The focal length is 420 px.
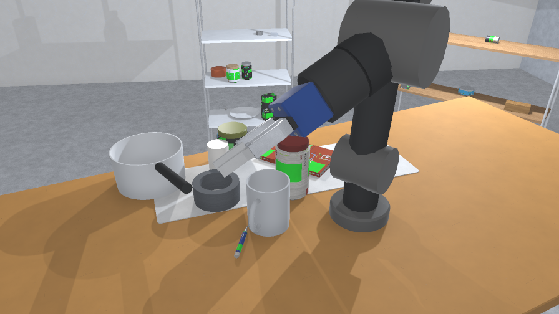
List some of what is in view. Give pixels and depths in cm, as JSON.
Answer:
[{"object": "mug", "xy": [268, 202], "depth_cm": 83.5}, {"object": "pot", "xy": [149, 174], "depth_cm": 95.8}, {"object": "pen", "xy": [241, 243], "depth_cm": 84.4}]

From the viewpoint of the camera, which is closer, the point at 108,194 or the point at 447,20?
the point at 447,20

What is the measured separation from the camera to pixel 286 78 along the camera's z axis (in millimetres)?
2850

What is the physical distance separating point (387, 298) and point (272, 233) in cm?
26.1

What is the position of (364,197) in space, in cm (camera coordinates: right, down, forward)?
(17.6, 8.5, 87.4)

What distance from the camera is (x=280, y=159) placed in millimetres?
941

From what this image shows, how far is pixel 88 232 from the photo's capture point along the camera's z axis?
2.916ft

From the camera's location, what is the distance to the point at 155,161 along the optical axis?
1124 mm

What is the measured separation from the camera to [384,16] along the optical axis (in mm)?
503

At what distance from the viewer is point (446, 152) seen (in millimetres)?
1195

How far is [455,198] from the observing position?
0.997 meters

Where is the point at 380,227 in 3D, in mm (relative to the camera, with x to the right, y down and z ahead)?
(213, 150, 892)

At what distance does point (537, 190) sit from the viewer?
102.7 cm

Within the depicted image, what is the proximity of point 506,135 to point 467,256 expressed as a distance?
0.624m

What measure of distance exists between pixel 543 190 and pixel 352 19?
0.787m

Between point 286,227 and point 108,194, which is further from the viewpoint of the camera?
point 108,194

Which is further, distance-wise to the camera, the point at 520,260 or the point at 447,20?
the point at 520,260

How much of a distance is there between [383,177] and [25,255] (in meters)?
0.720
